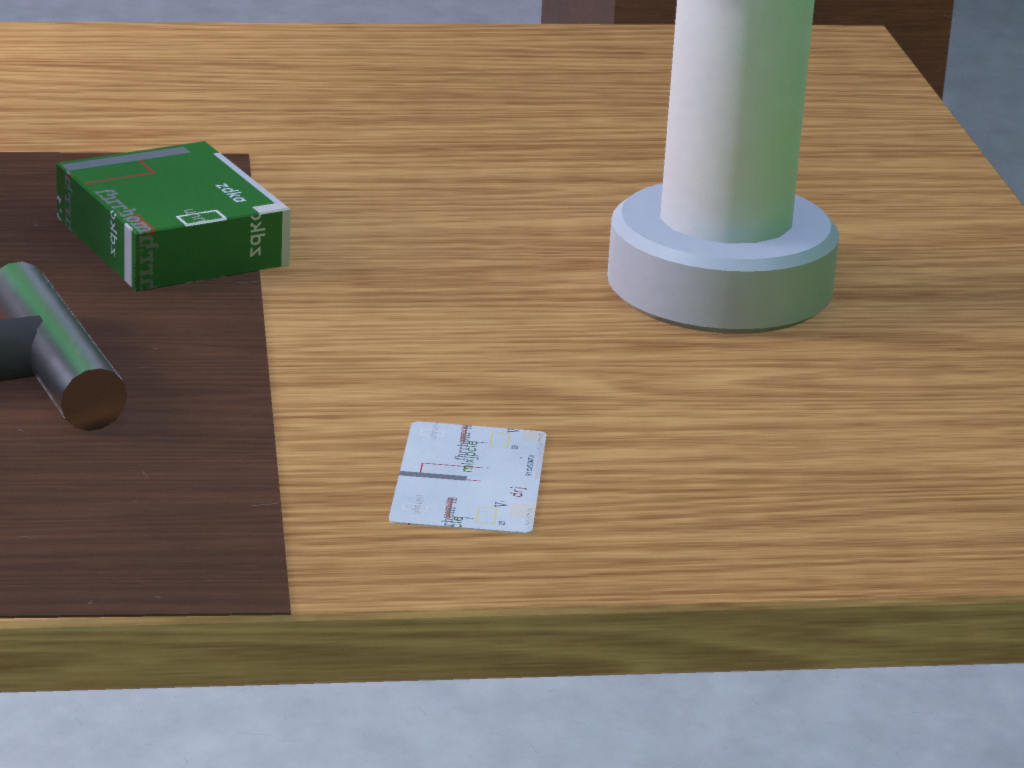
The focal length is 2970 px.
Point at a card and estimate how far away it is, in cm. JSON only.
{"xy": [469, 478], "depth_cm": 114.2}
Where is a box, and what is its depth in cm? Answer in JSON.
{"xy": [172, 215], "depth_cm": 129.1}
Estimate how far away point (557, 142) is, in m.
1.478
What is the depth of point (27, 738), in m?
2.308
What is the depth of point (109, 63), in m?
1.550
